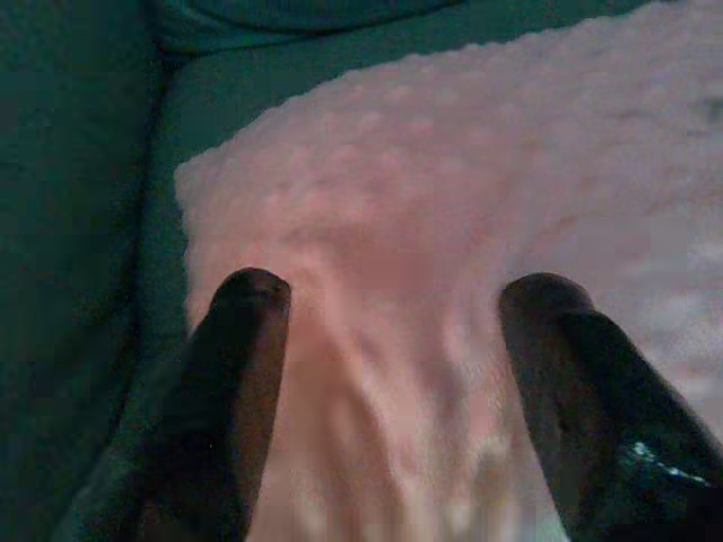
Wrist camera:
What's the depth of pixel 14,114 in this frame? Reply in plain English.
The z-distance from the camera to pixel 14,114 is 207 mm.
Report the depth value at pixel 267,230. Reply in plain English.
From the lens, pixel 267,230 is about 152 mm away.
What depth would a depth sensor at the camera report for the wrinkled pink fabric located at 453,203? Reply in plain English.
The estimated depth of the wrinkled pink fabric located at 453,203 from the camera is 140 mm.
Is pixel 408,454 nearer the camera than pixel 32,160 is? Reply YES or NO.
YES
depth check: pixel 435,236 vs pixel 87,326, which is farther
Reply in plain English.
In terms of distance to the camera, between pixel 435,236 and pixel 87,326 the larger belongs to pixel 87,326.
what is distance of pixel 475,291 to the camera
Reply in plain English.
In this image, the depth of pixel 475,291 is roughly 119 mm.
